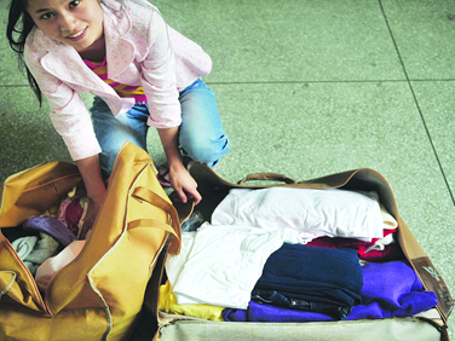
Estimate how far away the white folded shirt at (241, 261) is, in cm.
99.1
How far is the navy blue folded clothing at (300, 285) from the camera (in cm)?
95.6
